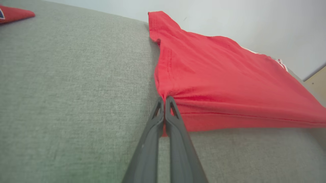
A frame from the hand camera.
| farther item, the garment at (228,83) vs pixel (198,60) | Pixel (198,60). |
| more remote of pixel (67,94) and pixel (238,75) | Pixel (238,75). |
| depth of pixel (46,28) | 174 millimeters. |
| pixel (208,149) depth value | 132 millimeters. |
